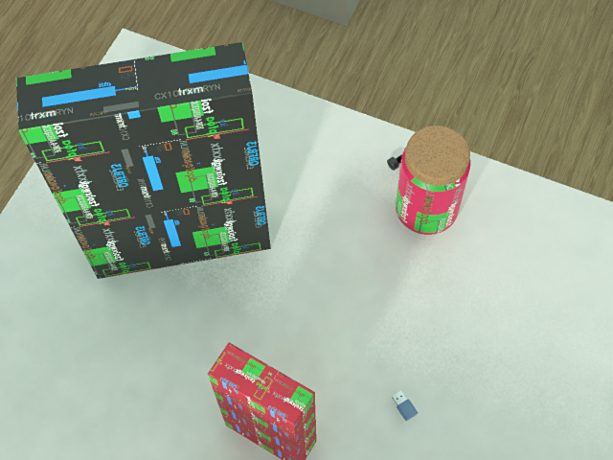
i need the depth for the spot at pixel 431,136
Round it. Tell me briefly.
Estimated at 100 cm.
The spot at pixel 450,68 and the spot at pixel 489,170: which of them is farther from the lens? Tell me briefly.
The spot at pixel 450,68 is the farther one.
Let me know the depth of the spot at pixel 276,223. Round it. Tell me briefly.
Depth: 111 cm.
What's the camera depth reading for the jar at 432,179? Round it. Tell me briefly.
Maybe 98 cm.
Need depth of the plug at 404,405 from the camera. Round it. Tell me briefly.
About 100 cm from the camera.
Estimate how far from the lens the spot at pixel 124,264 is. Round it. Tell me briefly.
Looks like 106 cm.
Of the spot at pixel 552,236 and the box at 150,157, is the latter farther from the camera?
no
